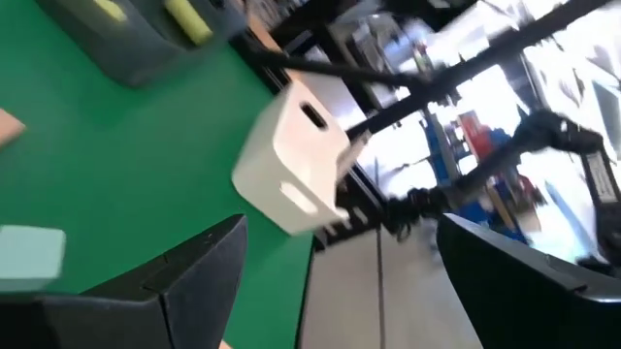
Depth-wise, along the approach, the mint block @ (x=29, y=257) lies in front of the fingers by two inches.
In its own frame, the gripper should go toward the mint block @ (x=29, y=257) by seven inches left and two inches down.
